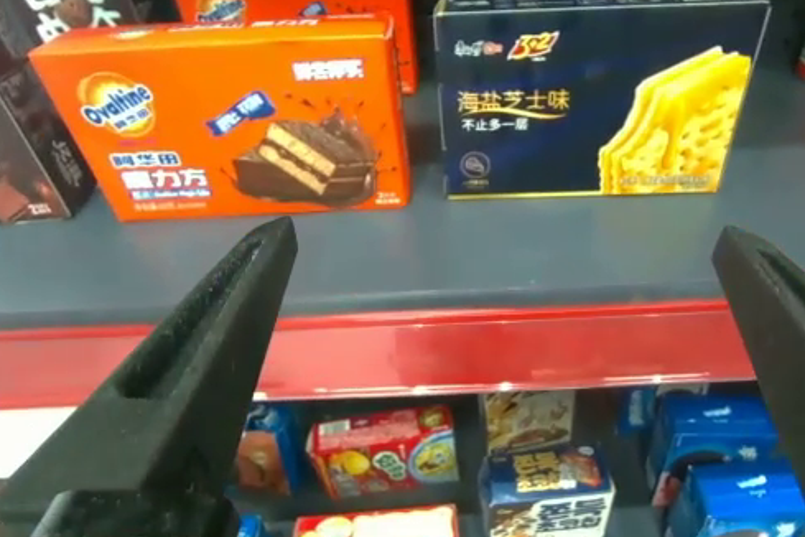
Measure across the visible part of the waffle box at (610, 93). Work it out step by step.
True size ≈ 16.1 cm
Edges: (440, 99), (745, 90)
Apparent size = √((745 - 440)² + (99 - 90)²) = 305 px
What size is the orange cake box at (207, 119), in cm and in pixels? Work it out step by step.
True size ≈ 17.4 cm
Edges: (70, 127), (400, 110)
Apparent size = √((400 - 70)² + (127 - 110)²) = 330 px
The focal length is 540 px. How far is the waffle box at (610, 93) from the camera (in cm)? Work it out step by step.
Depth = focal length · true size / apparent size = 540 · 16.1 / 305 = 28.5 cm
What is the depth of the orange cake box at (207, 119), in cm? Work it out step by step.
Depth = focal length · true size / apparent size = 540 · 17.4 / 330 = 28.5 cm
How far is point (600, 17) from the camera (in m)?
0.258
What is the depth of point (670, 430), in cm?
53.4
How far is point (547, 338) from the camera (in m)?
0.255
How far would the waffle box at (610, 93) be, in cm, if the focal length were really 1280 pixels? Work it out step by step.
Depth = focal length · true size / apparent size = 1280 · 16.1 / 305 = 67.6 cm
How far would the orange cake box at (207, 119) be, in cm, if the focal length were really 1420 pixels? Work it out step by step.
Depth = focal length · true size / apparent size = 1420 · 17.4 / 330 = 74.9 cm
